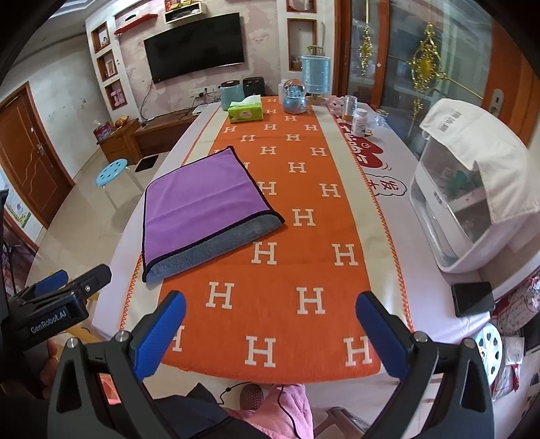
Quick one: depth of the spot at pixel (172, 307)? The spot at pixel (172, 307) appears at a camera distance of 9.8 centimeters.
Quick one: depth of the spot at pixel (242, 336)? The spot at pixel (242, 336) appears at a camera distance of 28.5 centimeters.
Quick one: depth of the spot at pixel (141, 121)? The spot at pixel (141, 121) appears at a camera distance of 203.1 centimeters.
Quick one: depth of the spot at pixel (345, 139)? The spot at pixel (345, 139) appears at a camera distance of 62.1 centimeters.
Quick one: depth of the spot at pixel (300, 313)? The spot at pixel (300, 313) appears at a camera distance of 30.4 centimeters.
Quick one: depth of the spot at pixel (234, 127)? The spot at pixel (234, 127) appears at a camera distance of 70.8 centimeters.
